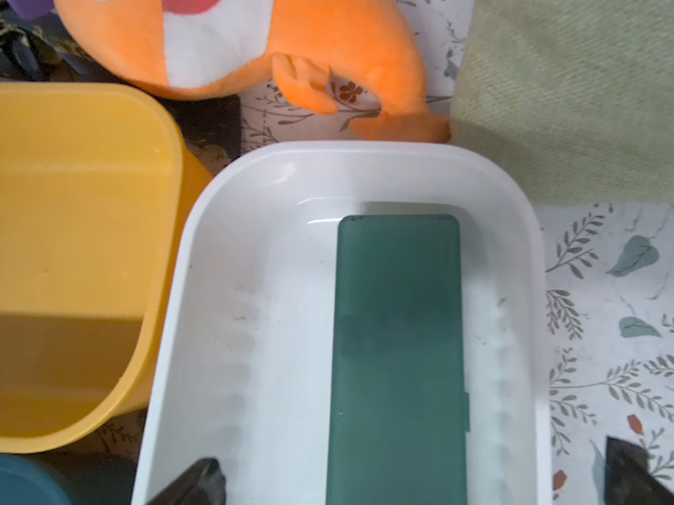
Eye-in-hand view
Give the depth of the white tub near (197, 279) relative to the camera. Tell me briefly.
Estimated at 0.206 metres.
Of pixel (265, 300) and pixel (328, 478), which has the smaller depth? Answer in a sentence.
Pixel (328, 478) is closer to the camera.
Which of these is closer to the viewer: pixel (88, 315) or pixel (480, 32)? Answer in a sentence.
Pixel (480, 32) is closer to the camera.
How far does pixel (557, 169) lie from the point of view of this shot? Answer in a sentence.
It's roughly 0.186 metres from the lens.
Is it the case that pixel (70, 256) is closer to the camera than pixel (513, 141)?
No.
